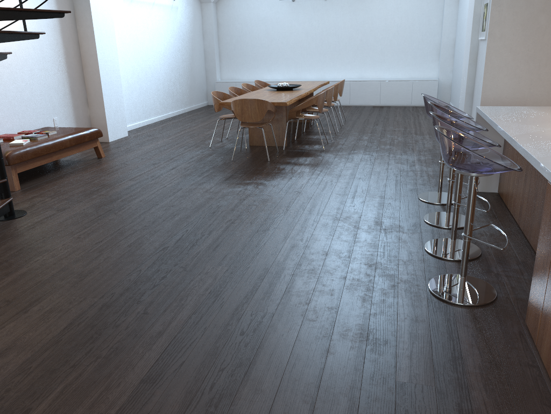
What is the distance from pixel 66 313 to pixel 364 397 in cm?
181

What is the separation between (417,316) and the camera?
2.71 m

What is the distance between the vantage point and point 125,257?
3579mm

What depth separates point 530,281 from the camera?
307 centimetres

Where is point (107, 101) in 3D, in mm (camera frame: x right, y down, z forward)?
(-2812, -1759, 7979)

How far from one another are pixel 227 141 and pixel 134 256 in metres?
4.53

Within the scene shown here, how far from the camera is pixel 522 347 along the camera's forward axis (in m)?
2.41

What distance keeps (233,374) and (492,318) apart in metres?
1.47

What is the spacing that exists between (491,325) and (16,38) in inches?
187

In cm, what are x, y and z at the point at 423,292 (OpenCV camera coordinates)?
(92, 53, 297)

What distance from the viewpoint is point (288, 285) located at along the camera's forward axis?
3096 millimetres

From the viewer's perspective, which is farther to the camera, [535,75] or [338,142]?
[338,142]

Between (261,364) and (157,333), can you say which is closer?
(261,364)

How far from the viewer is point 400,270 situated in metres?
3.26

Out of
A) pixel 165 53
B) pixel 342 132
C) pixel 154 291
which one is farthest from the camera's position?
pixel 165 53

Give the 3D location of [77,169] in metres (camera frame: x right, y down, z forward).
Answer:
(-2.61, -0.49, 6.29)

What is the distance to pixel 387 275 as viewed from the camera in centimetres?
320

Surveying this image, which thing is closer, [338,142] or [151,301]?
[151,301]

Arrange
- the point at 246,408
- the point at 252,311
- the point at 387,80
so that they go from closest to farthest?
the point at 246,408 → the point at 252,311 → the point at 387,80

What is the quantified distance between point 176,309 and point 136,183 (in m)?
3.05

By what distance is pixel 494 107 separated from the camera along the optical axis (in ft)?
15.1

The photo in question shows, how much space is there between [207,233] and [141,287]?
968 mm

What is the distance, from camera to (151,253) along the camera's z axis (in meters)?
3.65
